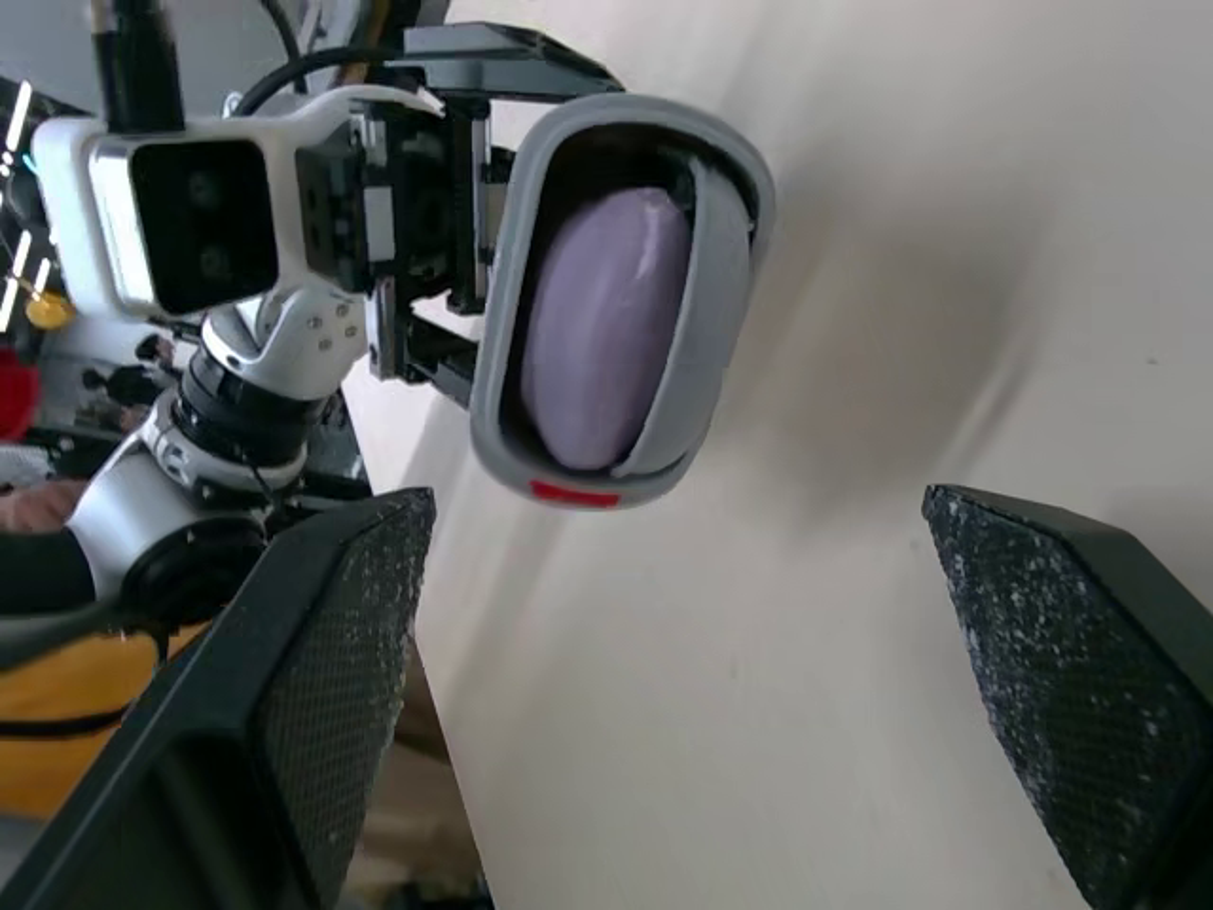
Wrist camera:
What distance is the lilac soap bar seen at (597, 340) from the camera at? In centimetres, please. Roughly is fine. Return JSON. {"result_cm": 12}
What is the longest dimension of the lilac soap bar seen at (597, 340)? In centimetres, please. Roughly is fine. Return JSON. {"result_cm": 5}
